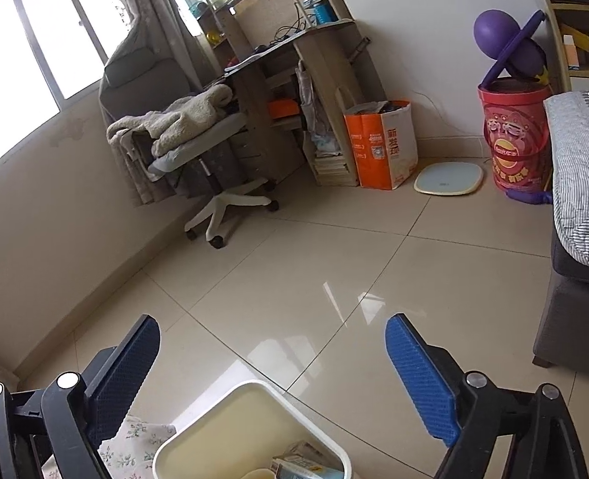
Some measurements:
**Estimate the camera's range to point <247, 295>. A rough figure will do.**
101 centimeters.

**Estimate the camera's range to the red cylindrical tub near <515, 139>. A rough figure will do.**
69 centimeters.

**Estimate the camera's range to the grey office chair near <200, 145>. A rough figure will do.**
117 centimeters.

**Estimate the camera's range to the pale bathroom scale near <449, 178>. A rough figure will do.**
102 centimeters.

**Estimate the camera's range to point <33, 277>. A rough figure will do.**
117 centimeters.

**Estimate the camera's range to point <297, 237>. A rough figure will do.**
118 centimeters.

